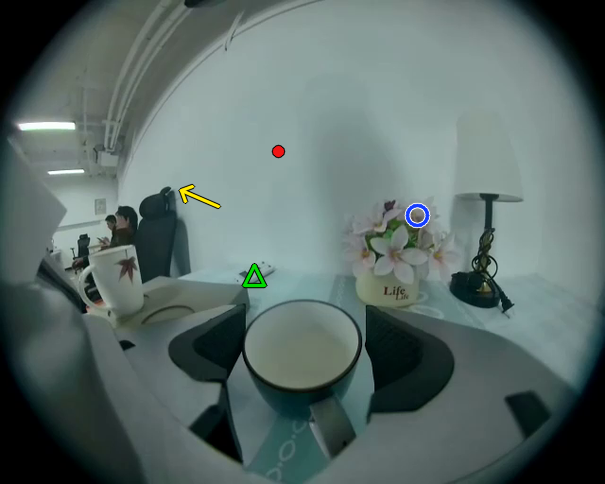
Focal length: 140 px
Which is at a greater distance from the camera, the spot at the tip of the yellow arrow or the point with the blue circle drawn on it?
spot at the tip of the yellow arrow
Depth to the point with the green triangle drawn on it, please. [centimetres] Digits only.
36.1
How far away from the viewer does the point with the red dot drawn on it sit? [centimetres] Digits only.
38.0
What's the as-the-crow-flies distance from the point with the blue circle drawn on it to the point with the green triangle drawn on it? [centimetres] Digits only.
37.5
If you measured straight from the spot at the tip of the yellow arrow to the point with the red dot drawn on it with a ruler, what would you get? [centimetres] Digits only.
61.0
